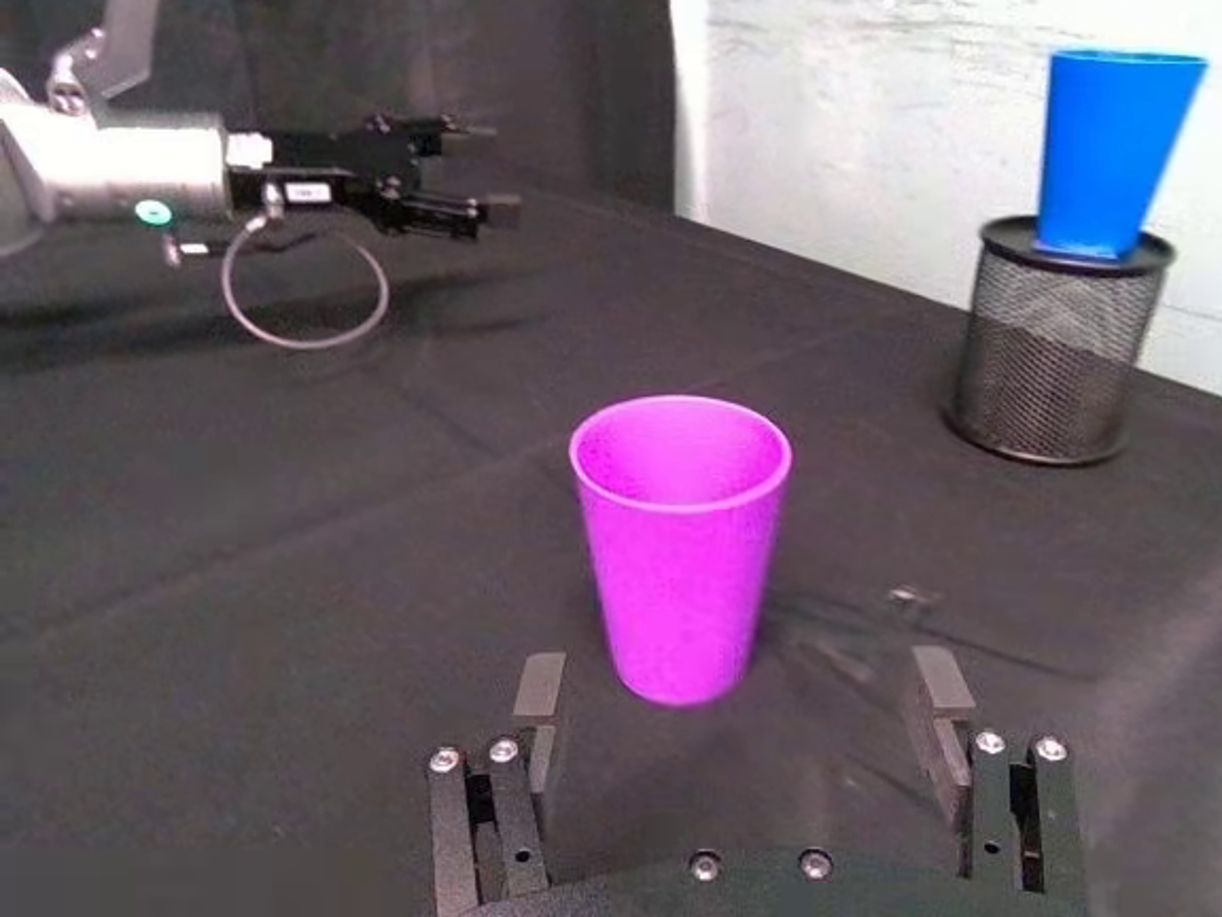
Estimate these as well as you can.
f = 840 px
1. I'm wondering whether the purple cup is less wide than 4in. Write 1 for yes and 0 for no.
1
2. Give me the longest visible dimension of the purple cup. Answer in a sentence.
The true length of the purple cup, not its pixel size, is 3.7in.
3. So how far away from us is the purple cup in this picture? Answer in a sentence.
From the viewpoint of this photo, the purple cup is 8.5in away.
